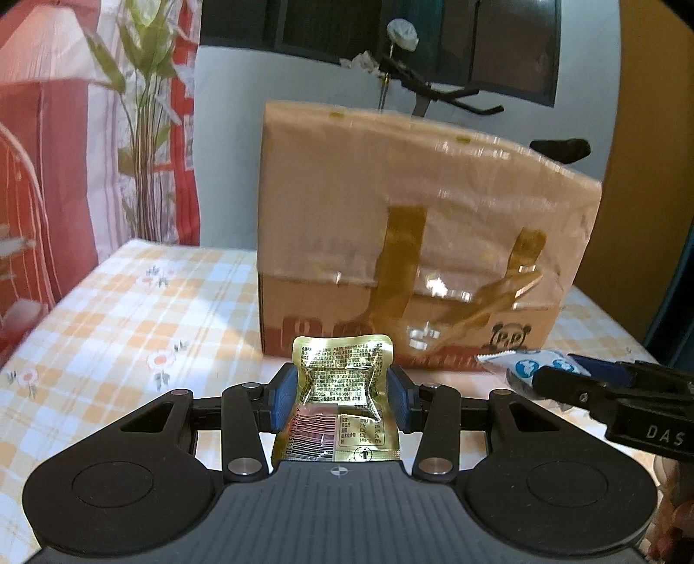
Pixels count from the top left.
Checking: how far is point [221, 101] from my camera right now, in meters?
0.940m
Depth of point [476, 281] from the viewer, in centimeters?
25.0cm
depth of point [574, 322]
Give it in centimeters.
41.7cm
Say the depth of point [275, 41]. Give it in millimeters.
1059mm
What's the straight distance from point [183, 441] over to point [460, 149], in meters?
0.227m
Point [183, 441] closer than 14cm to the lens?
yes
